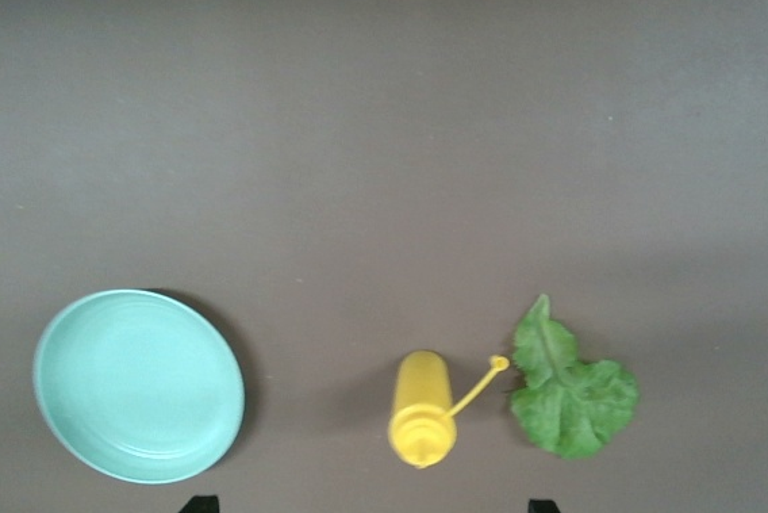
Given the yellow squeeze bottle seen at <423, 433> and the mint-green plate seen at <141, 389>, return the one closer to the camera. the yellow squeeze bottle
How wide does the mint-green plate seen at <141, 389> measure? roughly 19.7 centimetres
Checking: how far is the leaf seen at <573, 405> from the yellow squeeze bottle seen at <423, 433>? roughly 20.9 centimetres
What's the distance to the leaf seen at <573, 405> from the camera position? roughly 51.4 centimetres
